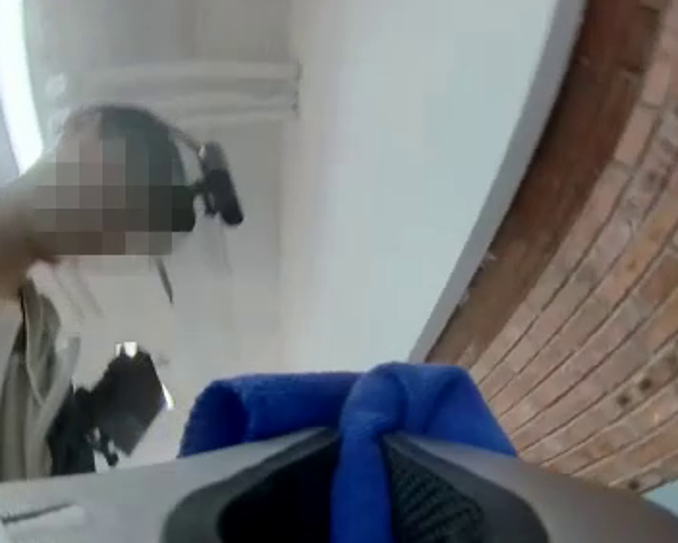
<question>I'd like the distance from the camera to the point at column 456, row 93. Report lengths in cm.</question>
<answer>55.7 cm</answer>
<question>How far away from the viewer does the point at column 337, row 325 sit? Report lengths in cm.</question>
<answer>143.9 cm</answer>
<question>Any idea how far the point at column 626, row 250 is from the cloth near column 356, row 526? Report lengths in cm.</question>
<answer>63.1 cm</answer>
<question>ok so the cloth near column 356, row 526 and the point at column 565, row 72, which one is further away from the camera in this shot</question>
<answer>The point at column 565, row 72</answer>
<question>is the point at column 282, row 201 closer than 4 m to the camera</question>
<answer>Yes</answer>
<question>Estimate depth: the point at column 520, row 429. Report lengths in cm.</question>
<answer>65.1 cm</answer>
